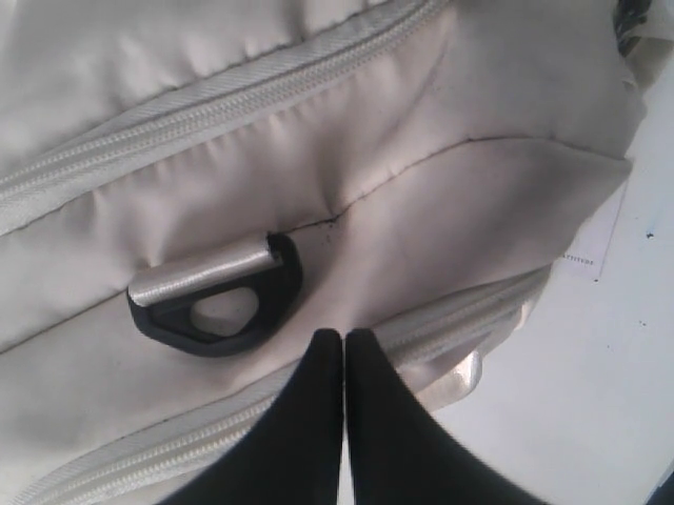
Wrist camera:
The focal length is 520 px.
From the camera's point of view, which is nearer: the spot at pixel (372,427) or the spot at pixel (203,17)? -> the spot at pixel (372,427)
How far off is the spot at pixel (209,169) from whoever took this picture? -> 0.143 metres
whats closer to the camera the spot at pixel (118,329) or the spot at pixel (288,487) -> the spot at pixel (288,487)
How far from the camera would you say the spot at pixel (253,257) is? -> 0.133 metres
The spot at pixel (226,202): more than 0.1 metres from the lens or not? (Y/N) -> Y
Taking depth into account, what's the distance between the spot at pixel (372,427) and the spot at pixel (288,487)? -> 0.019 metres
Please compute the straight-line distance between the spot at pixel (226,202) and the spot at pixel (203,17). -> 0.054 metres
